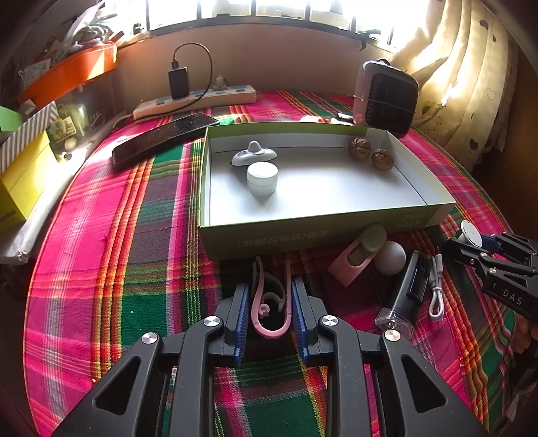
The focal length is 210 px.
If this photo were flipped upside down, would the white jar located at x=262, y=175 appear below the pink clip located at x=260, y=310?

yes

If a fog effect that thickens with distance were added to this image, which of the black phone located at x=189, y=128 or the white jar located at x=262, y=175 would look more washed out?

the black phone

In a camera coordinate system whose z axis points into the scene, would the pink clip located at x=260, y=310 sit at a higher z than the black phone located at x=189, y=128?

no

